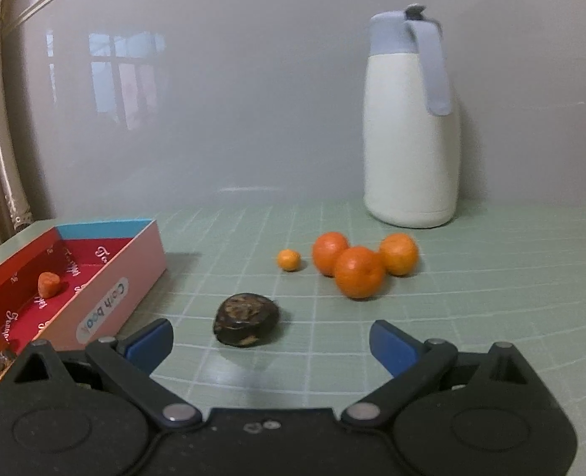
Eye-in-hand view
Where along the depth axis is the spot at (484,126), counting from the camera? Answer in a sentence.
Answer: The camera is 40.3 cm from the spot at (484,126).
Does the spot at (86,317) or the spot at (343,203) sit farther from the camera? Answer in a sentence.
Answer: The spot at (343,203) is further.
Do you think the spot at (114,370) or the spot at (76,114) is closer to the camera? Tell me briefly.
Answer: The spot at (114,370), I think.
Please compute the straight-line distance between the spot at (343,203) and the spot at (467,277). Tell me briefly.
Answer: Somewhere around 23.1 cm.
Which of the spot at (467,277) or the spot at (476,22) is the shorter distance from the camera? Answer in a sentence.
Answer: The closer one is the spot at (467,277).
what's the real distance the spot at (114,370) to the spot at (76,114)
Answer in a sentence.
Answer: It comes to 63.5 cm.
